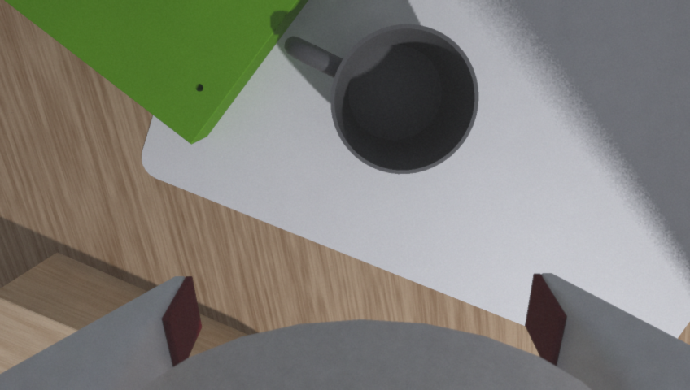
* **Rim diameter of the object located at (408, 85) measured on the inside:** 0.07 m
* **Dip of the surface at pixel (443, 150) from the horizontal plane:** 88 deg
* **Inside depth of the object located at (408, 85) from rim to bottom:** 0.06 m
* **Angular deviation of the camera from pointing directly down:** 16 deg
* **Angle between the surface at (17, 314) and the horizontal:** 0 deg
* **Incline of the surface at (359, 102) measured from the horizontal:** 0 deg
